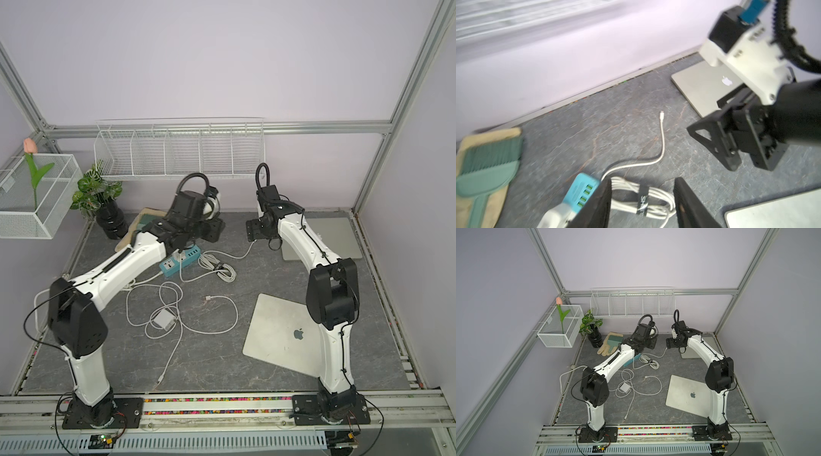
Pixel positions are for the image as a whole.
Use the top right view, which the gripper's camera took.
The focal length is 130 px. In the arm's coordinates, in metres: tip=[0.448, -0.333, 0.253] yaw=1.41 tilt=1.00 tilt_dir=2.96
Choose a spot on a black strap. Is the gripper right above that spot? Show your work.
Black strap: at (641, 198)
Spot straight below the gripper: (636, 190)
Gap right in the image ≈ 0.010 m
Gap up in the image ≈ -0.015 m
Image right, in the arm's axes = (cos(yaw), sin(yaw)) = (cos(1.41), sin(1.41)) = (0.160, 0.987)
Image up, in the arm's axes = (-sin(yaw), cos(yaw)) = (-0.987, 0.160)
Move = gap right × image right + gap up × image up = 0.010 × (0.160, 0.987) + (-0.015) × (-0.987, 0.160) = (0.016, 0.007) m
Target = tip + move = (0.448, -0.333) + (0.016, 0.007) = (0.464, -0.326) m
Length of the move = √(0.016² + 0.007²) = 0.017 m
Lined up (within 0.02 m)? 0.017 < 0.02, so yes
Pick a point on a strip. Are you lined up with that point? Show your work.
Strip: at (579, 183)
Spot straight below the gripper: (636, 190)
Gap right in the image ≈ -0.124 m
Gap up in the image ≈ 0.012 m
Image right, in the arm's axes = (cos(yaw), sin(yaw)) = (cos(1.41), sin(1.41)) = (0.160, 0.987)
Image up, in the arm's axes = (-sin(yaw), cos(yaw)) = (-0.987, 0.160)
Move = gap right × image right + gap up × image up = -0.124 × (0.160, 0.987) + 0.012 × (-0.987, 0.160) = (-0.032, -0.120) m
Target = tip + move = (0.448, -0.333) + (-0.032, -0.120) = (0.416, -0.453) m
Length of the move = √((-0.032)² + (-0.120)²) = 0.124 m
Lined up (within 0.02 m)? 0.124 ≥ 0.02, so no
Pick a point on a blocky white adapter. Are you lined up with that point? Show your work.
Blocky white adapter: at (554, 215)
Spot straight below the gripper: (636, 190)
Gap right in the image ≈ -0.144 m
Gap up in the image ≈ -0.036 m
Image right, in the arm's axes = (cos(yaw), sin(yaw)) = (cos(1.41), sin(1.41)) = (0.160, 0.987)
Image up, in the arm's axes = (-sin(yaw), cos(yaw)) = (-0.987, 0.160)
Move = gap right × image right + gap up × image up = -0.144 × (0.160, 0.987) + (-0.036) × (-0.987, 0.160) = (0.012, -0.148) m
Target = tip + move = (0.448, -0.333) + (0.012, -0.148) = (0.460, -0.481) m
Length of the move = √(0.012² + (-0.148)²) = 0.148 m
Lined up (within 0.02 m)? 0.148 ≥ 0.02, so no
